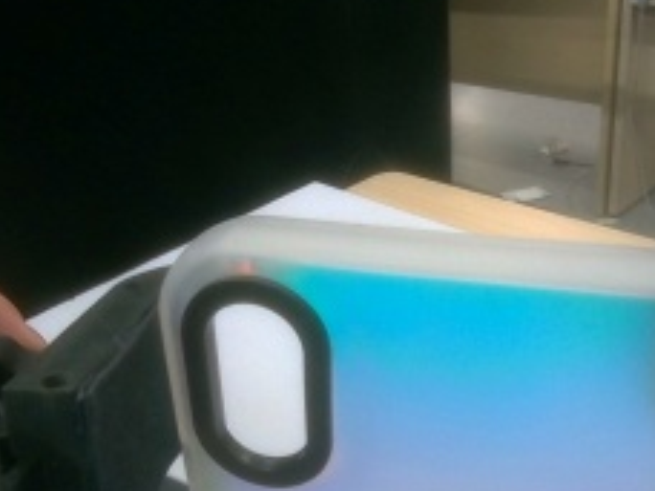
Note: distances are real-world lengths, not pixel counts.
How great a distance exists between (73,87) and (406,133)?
2.518ft

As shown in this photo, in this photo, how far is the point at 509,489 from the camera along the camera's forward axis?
74 mm

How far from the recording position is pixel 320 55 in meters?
1.516

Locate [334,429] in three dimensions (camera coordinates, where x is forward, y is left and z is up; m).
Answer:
(0.075, -0.001, -0.022)

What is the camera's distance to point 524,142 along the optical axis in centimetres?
232.0

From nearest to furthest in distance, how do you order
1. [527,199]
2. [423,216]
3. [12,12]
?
[423,216], [12,12], [527,199]

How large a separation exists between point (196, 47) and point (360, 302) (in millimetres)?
1259

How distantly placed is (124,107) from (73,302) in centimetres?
71.5

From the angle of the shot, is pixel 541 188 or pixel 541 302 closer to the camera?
pixel 541 302

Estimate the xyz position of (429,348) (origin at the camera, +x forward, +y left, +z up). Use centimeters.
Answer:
(6.9, -1.1, -1.2)

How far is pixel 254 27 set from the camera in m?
1.347

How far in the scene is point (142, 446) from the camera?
81 mm

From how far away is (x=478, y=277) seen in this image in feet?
0.213

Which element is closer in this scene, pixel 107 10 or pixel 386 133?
pixel 107 10

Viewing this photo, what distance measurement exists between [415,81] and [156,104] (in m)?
0.585

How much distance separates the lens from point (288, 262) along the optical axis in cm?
6.8

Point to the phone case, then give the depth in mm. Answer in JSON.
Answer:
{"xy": [466, 414], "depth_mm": 71}

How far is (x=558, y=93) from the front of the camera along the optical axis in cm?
170.7
